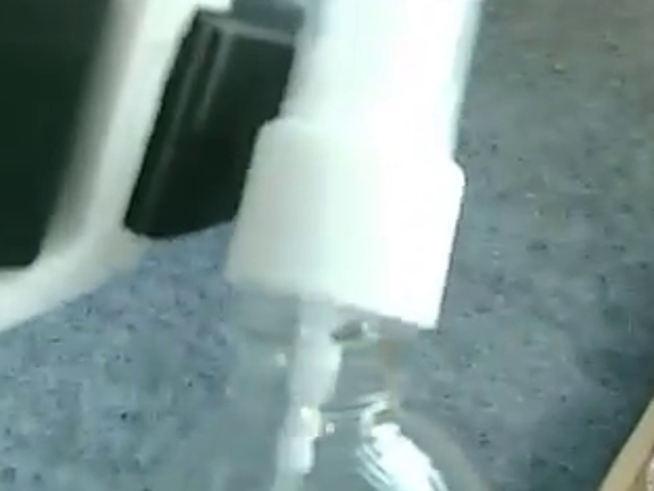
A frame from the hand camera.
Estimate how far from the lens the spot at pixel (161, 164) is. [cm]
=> 9.4 cm.
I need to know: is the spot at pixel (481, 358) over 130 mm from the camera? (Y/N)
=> Y
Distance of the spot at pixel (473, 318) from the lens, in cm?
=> Somewhere near 30.2 cm.
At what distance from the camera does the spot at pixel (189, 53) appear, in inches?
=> Close to 3.5 in.
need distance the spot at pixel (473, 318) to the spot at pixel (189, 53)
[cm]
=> The distance is about 22.5 cm.
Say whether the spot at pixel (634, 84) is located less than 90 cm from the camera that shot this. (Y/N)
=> Y
